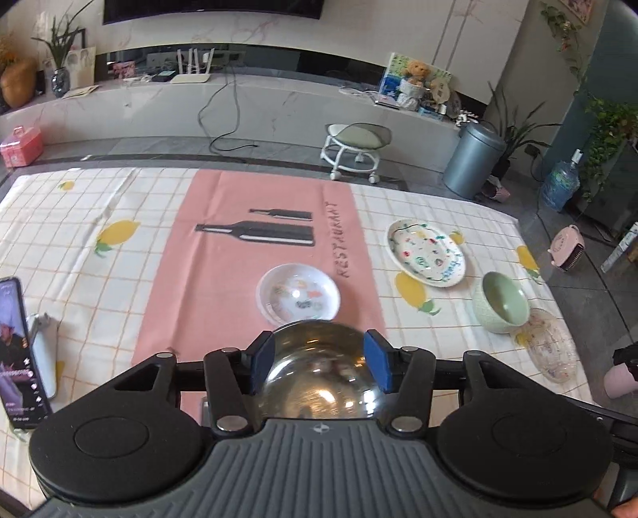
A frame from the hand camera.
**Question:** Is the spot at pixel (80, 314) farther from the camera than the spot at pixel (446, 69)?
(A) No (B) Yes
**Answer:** (A) No

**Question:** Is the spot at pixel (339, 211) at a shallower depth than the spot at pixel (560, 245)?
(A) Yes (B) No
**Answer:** (A) Yes

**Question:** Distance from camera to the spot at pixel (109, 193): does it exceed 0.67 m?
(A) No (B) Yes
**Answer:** (A) No

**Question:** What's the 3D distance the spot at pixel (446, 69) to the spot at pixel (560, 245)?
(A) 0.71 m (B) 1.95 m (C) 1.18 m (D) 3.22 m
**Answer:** (C) 1.18 m

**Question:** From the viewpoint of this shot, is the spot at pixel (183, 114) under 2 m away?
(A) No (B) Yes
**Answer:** (B) Yes

